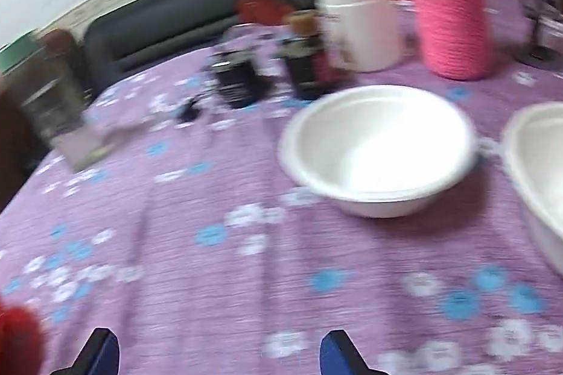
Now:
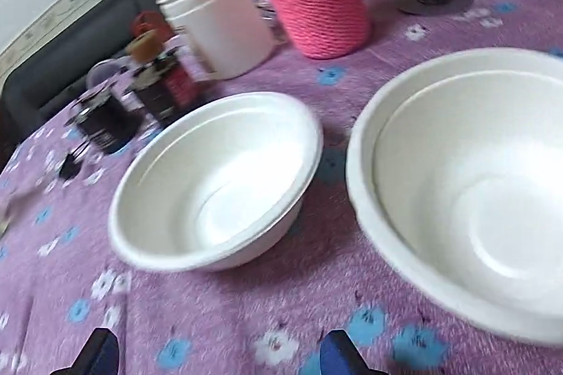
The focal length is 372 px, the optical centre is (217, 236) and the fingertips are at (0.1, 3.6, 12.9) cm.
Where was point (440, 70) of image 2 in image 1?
[559, 113]
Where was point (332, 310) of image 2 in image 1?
[466, 263]
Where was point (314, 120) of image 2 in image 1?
[467, 122]
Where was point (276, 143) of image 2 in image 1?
[431, 132]
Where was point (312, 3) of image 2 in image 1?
[453, 31]
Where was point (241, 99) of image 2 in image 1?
[401, 89]
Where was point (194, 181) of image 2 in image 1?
[351, 144]
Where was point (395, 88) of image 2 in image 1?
[528, 118]
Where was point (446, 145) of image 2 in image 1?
[552, 168]
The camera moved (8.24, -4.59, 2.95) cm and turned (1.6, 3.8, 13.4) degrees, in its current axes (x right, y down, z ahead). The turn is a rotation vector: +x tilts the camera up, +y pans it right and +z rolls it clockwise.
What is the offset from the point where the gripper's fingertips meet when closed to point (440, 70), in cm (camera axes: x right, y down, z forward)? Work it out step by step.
Same point in image 1: (559, 113)
Lens distortion: too large to triangulate
Estimated depth ≈ 14.6 cm
Right of the camera ≈ 11.0 cm
Down from the camera ≈ -8.2 cm
From the fingertips = (right, down, depth) − fingertips = (11.0, -8.2, 14.6) − (0.1, 3.6, 12.9) = (10.9, -11.8, 1.7) cm
Is that point where the fingertips would close? no
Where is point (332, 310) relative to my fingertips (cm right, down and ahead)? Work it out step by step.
Same point in image 1: (466, 263)
Lens distortion: too large to triangulate
Estimated depth ≈ 16.4 cm
Right of the camera ≈ 5.3 cm
Down from the camera ≈ 3.5 cm
From the fingertips = (right, down, depth) − fingertips = (5.3, 3.5, 16.4) − (0.1, 3.6, 12.9) = (5.2, -0.1, 3.5) cm
Is that point where the fingertips would close? no
